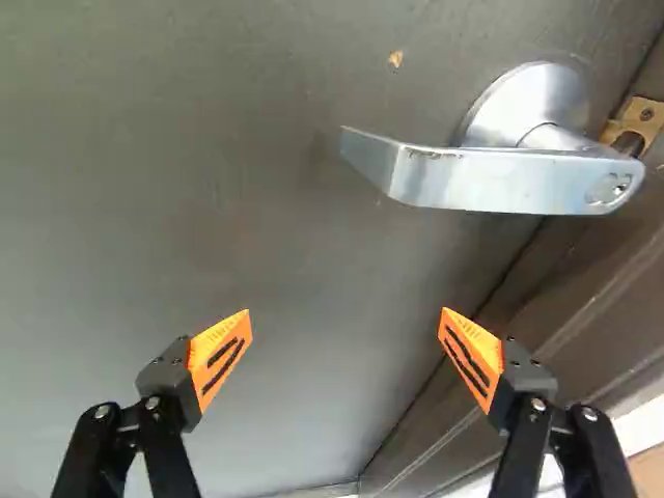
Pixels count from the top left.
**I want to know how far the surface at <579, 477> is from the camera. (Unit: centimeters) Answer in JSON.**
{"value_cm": 8.8}

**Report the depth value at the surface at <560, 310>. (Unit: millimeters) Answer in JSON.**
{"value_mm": 194}

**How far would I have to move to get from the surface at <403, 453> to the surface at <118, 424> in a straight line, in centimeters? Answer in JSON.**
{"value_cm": 52.7}

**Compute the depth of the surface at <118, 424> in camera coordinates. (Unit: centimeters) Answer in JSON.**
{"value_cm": 10.0}

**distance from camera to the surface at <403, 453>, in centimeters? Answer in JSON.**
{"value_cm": 47.3}

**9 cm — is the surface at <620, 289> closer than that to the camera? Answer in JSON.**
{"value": false}

